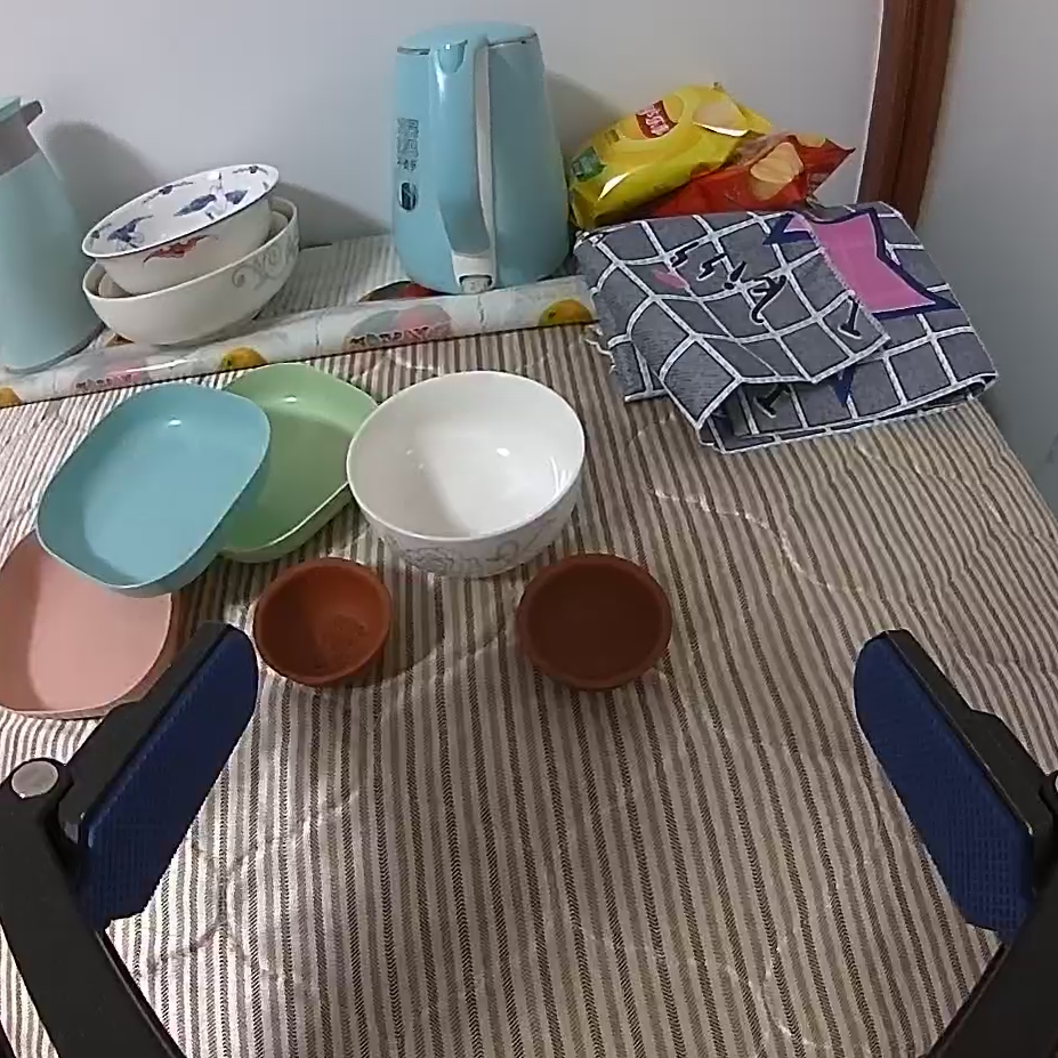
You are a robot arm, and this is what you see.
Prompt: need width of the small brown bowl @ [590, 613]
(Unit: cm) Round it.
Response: 7cm

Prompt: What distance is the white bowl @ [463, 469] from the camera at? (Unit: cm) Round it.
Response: 40cm

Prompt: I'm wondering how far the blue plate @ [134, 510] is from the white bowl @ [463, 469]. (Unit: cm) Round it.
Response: 21cm

